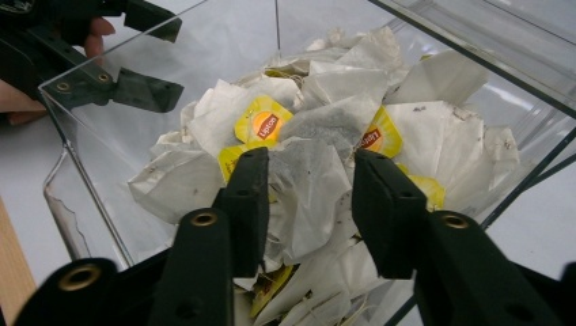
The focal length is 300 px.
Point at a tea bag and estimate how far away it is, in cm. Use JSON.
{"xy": [177, 185], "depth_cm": 12.0}
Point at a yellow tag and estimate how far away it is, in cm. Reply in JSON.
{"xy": [265, 117], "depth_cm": 14.6}
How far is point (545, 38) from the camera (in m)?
0.261
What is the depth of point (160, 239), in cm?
18.2
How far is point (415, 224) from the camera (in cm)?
7.2
